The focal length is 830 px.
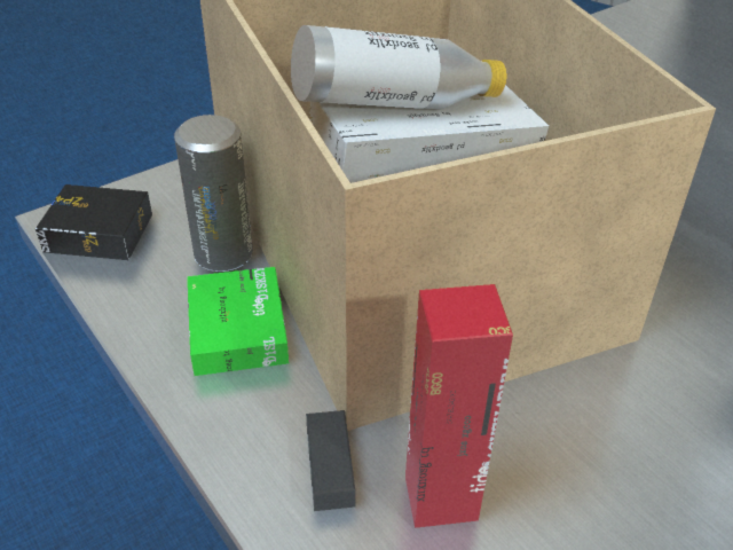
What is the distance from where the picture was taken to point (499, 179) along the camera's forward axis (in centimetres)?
50.9

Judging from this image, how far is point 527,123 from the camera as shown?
68.4 cm

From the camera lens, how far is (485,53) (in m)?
0.811

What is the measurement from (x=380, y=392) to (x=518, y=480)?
0.378 ft

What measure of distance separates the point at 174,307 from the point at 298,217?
17.6cm

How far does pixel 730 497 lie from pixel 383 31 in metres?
0.541

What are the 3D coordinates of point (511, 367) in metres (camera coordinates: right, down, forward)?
(0.113, 0.072, 0.644)

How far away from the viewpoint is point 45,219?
752 mm

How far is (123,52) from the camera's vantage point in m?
2.763

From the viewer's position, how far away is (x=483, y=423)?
48.8 cm

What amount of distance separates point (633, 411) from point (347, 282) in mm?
265

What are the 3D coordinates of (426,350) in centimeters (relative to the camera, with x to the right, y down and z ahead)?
(3.3, 4.1, 45.5)

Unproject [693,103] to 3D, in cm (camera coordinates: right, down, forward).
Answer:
(22.0, -11.5, 55.4)

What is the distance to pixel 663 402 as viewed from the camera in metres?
0.639

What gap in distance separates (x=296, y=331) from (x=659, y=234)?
297 mm

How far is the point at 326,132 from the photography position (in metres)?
0.654

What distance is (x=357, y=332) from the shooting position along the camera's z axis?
1.806 ft

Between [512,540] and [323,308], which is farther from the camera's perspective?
[323,308]

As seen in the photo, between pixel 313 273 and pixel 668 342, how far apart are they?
0.309 m
